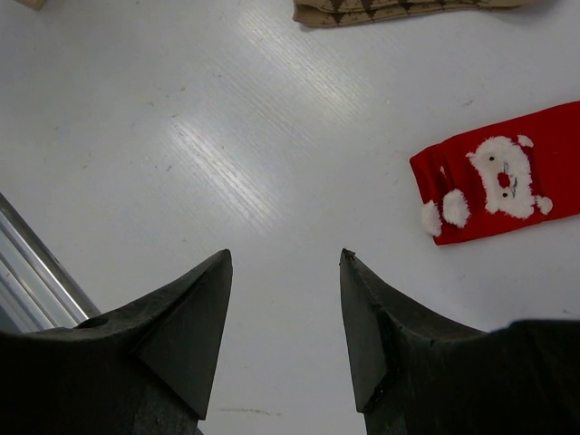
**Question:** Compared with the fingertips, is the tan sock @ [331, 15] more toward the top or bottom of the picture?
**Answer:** Top.

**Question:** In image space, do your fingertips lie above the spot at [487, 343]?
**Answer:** Yes.

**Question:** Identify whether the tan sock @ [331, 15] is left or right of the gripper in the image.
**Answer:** Right.

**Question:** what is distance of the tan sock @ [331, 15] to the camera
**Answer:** ~30.1 cm.

